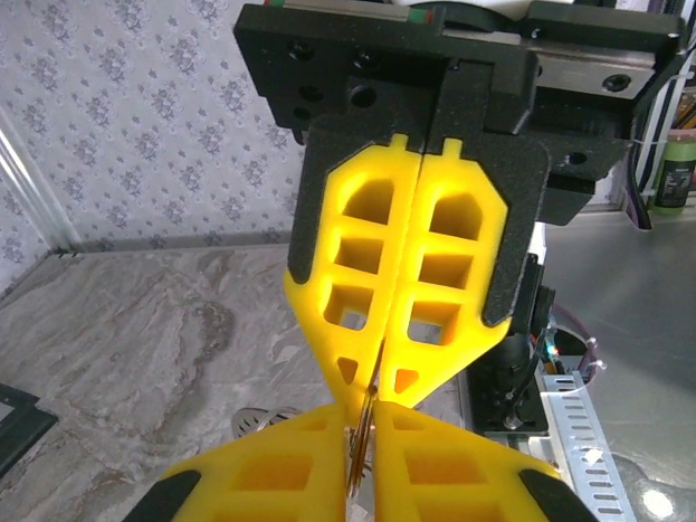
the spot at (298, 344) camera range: 548 millimetres
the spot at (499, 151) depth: 91 millimetres
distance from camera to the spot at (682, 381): 437 millimetres
